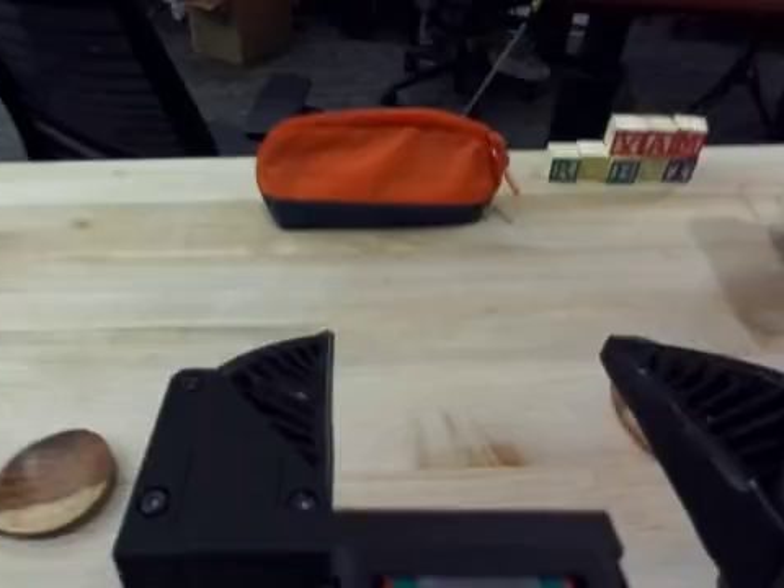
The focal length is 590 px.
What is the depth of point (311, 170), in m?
0.560
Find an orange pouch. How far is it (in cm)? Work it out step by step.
Pixel: (384, 164)
Edge pixels: (255, 170), (508, 166)
Size in the image = sqrt((508 - 255)^2 + (170 - 166)^2) = 253 px
Real size ≈ 23.9 cm
Depth = focal length * real size / size in the image = 590 * 23.9 / 253 = 55.7 cm
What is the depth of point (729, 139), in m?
2.417
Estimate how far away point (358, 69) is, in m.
3.037
